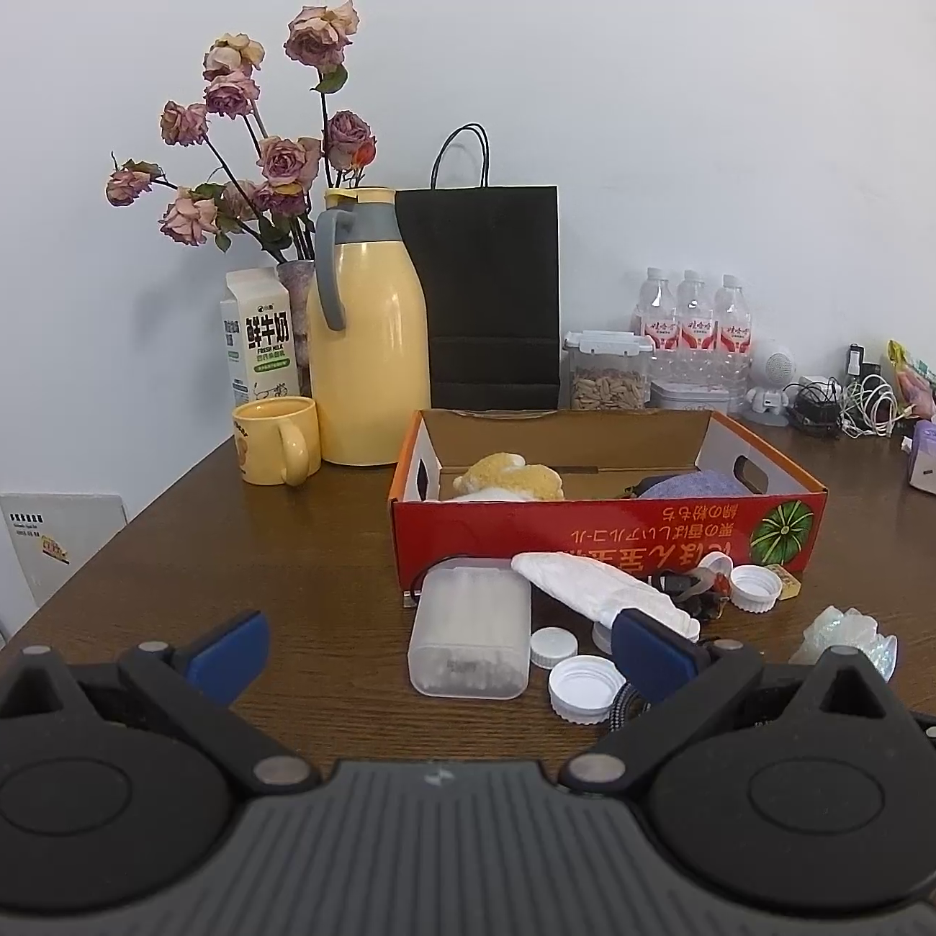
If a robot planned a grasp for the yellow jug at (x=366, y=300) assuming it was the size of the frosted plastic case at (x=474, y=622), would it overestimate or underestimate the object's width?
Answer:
underestimate
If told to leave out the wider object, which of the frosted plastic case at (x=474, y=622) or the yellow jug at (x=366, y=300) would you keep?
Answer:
the frosted plastic case
